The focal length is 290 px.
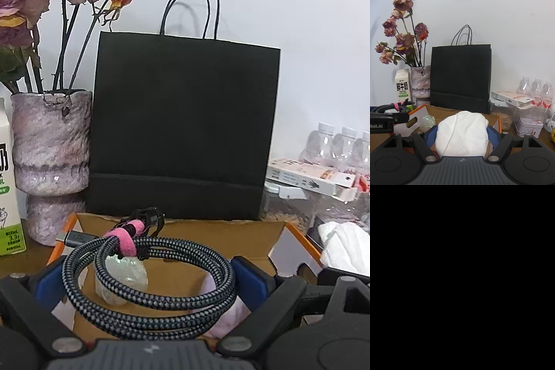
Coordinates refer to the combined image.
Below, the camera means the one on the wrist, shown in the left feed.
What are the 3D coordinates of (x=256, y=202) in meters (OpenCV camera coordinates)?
(0.108, 0.026, 0.426)

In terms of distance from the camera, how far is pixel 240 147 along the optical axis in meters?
0.398

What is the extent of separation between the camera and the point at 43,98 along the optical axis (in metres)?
0.329

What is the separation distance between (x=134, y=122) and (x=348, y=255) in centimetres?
30.6

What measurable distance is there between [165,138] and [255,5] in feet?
1.006

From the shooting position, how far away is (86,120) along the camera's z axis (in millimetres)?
387

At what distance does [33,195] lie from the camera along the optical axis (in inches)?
15.65

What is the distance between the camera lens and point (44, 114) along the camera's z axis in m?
0.342

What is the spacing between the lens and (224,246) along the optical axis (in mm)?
435

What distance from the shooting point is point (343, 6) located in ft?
1.463

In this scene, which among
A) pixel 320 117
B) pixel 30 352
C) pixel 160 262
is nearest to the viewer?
pixel 30 352

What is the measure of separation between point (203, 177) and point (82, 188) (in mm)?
175

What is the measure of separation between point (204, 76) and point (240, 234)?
0.777 feet

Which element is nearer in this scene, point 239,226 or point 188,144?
point 188,144

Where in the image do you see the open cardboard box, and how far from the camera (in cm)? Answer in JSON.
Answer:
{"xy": [278, 237], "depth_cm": 44.5}

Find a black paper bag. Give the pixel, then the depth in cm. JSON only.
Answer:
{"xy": [185, 125], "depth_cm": 38.7}

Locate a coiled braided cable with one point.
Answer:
(150, 303)

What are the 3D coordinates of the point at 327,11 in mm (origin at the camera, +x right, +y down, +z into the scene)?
(294, -341, 448)

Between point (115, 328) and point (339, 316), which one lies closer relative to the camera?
point (339, 316)

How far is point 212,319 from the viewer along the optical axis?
109mm
